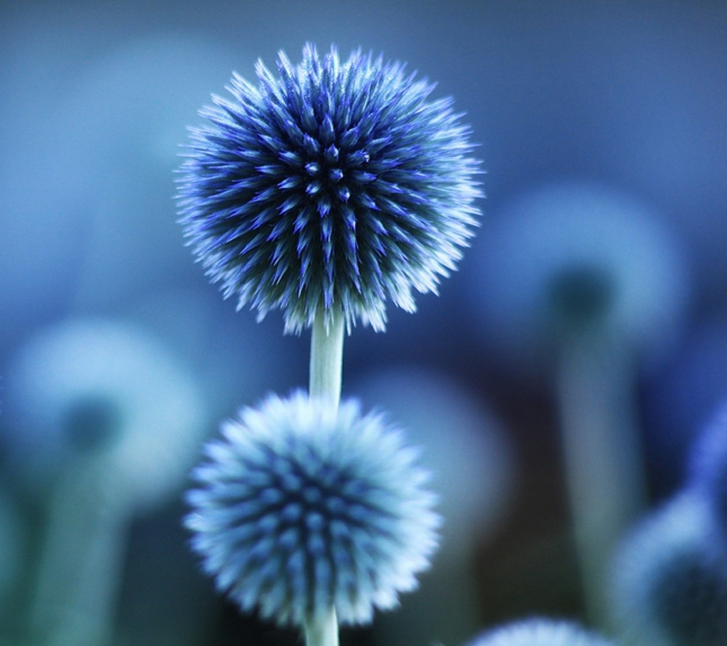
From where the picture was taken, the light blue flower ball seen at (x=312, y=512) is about 5.4 inches away.
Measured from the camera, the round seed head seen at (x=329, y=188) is 5.8 inches away.
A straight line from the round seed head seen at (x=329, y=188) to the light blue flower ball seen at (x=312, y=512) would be 1.7 inches long.
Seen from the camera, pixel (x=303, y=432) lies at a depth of 5.4 inches.
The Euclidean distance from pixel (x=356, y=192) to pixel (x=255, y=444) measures 1.4 inches.
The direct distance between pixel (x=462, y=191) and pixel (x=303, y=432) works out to 1.7 inches.
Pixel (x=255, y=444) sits 5.5 inches from the camera.
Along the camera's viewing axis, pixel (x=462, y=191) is 6.2 inches out.
